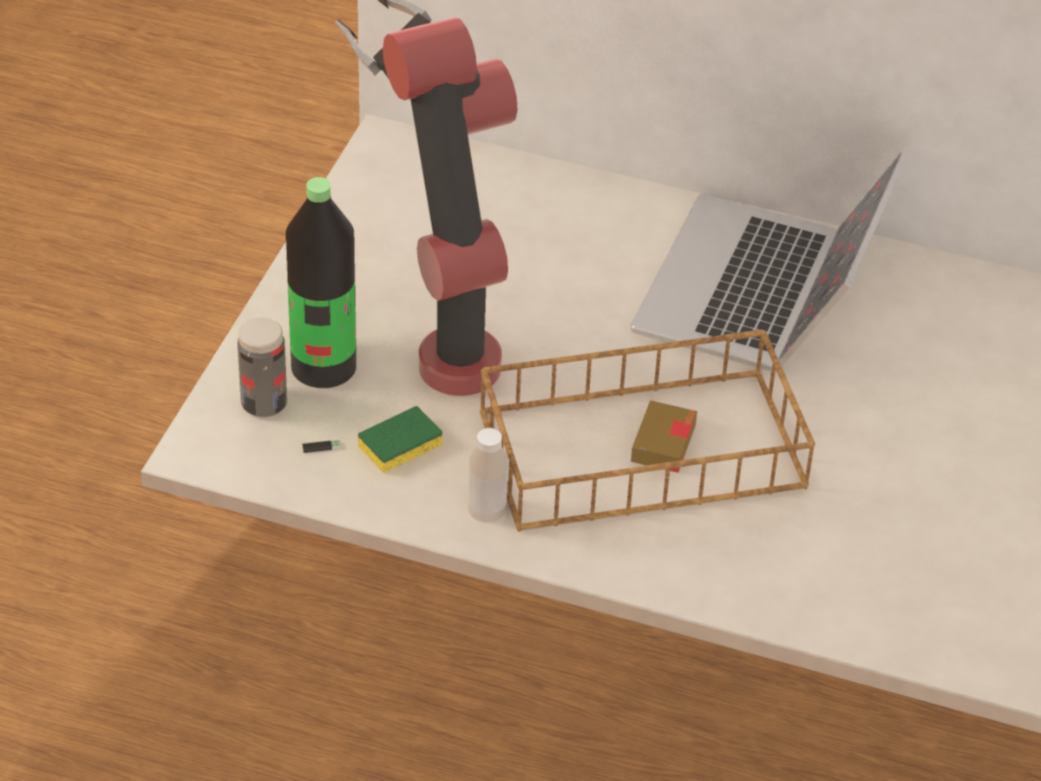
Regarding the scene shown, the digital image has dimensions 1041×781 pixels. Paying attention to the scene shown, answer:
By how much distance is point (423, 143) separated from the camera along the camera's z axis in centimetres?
321.3

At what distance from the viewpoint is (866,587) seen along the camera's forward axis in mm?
3169

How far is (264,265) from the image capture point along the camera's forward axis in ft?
14.785

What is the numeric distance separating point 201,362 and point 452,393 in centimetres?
104.3

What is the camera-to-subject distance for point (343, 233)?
324.0 centimetres

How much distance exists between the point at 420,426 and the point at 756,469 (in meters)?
0.438

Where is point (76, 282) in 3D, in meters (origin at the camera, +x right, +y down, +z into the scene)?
(-0.772, -0.188, 4.459)

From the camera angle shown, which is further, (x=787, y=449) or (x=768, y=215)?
(x=768, y=215)

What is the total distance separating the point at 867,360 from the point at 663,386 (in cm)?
28.9

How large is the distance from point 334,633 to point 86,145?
127.9cm

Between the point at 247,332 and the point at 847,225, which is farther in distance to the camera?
the point at 847,225

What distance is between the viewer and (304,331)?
3.329 m

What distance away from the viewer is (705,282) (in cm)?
355.3

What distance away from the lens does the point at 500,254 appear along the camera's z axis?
3268 millimetres

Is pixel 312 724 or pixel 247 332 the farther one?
pixel 312 724

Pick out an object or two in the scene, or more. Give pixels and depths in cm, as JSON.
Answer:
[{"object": "bottle", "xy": [487, 477], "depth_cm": 317.1}, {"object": "jar", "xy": [262, 367], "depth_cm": 328.1}]

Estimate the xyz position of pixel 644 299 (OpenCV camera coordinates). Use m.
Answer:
(0.171, -0.125, 3.523)

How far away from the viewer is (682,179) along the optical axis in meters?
3.706
